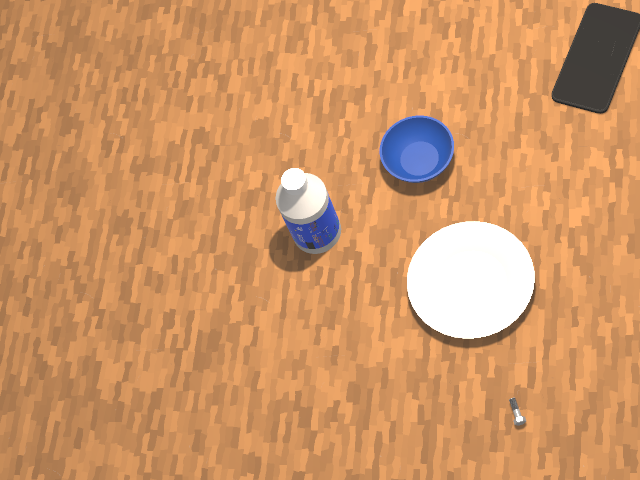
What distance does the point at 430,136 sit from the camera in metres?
1.868

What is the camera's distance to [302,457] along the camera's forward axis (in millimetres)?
1725

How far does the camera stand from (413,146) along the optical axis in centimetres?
187.2

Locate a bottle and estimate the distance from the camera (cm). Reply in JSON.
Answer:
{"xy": [308, 211], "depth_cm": 174.2}

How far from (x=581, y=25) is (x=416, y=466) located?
24.82 inches

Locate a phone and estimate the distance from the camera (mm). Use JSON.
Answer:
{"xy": [596, 58], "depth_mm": 1871}

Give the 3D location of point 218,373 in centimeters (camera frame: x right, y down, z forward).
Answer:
(-12.7, 16.7, 179.3)

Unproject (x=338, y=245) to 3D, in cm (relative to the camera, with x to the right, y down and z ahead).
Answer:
(2.4, 0.7, 183.6)

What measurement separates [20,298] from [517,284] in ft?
2.137

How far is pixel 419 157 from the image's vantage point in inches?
73.37

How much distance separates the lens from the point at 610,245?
1.765 meters

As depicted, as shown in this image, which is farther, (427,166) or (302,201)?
(427,166)

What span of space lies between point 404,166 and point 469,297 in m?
0.205

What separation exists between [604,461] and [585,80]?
0.506 m

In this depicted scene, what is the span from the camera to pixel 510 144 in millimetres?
1851

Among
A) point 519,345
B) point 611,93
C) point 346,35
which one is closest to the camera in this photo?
point 519,345

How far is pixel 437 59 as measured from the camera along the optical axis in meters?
1.926

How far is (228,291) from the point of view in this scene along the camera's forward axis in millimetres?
1839
